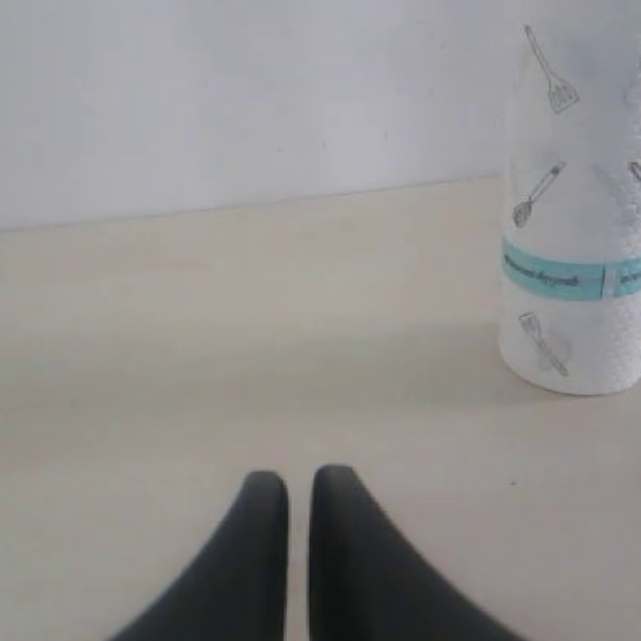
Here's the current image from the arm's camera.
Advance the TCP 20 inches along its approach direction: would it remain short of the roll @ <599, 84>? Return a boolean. False
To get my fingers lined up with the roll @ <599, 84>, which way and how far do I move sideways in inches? right by 4.9
